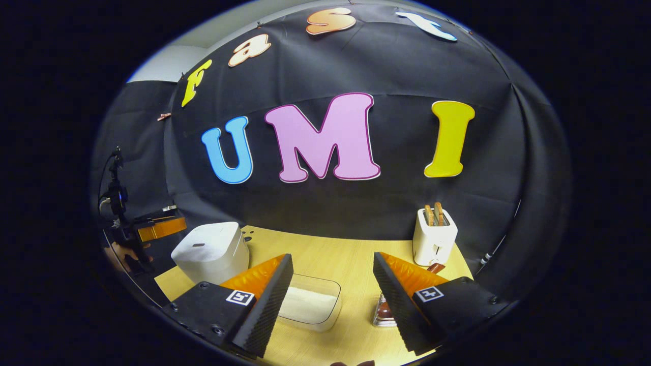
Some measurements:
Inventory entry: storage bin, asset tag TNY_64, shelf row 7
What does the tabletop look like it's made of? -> Pale wood, or a wood-look laminate
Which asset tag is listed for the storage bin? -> TNY_64
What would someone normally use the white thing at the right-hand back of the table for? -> It's normally used for toasting slices of bread.
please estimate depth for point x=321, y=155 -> About 51.8 cm
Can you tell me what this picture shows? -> A fisheye view of a two-fingered gripper over a light tabletop with a few white items on it, in front of a black backdrop decorated with big colourful letters.
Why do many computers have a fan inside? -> The fan moves air through the computer to keep its parts from overheating.
